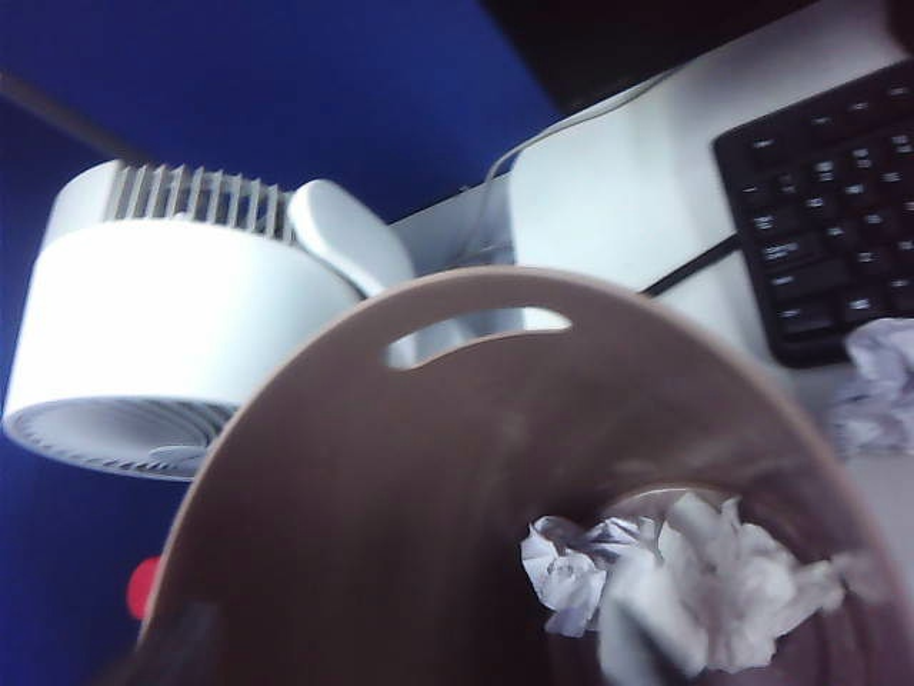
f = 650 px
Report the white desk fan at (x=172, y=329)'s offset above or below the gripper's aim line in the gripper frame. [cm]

Move the gripper 6.8 cm down.

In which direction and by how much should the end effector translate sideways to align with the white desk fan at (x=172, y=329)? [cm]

13.8 cm left, roughly.

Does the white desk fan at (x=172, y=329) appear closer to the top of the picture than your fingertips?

Yes.

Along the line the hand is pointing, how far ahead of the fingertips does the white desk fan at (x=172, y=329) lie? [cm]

Still 21.6 cm.

